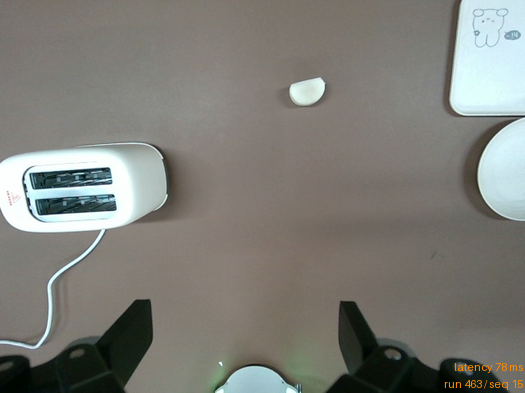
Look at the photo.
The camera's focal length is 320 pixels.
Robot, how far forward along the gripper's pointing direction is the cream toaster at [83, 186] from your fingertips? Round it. 33 cm
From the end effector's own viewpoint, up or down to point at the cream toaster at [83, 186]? up
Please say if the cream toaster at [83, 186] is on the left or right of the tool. left
